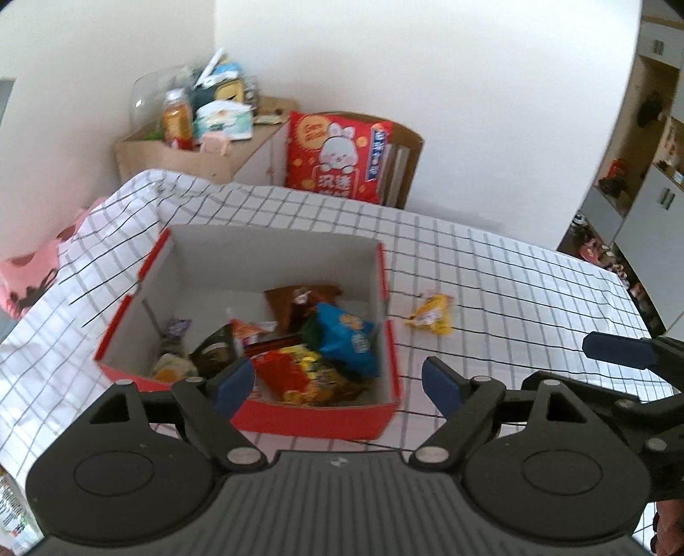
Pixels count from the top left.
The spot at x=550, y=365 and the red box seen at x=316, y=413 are 37.1 centimeters apart.
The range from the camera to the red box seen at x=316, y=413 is 23.7 centimeters.
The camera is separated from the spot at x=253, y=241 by 38.5 centimeters.
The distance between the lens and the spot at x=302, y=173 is 105.0 centimeters.
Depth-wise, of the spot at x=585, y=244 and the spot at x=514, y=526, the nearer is the spot at x=514, y=526.
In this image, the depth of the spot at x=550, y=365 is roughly 39.4 centimeters.
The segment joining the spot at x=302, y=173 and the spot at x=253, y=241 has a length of 74.1 centimeters.
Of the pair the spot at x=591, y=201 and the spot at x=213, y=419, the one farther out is the spot at x=591, y=201.
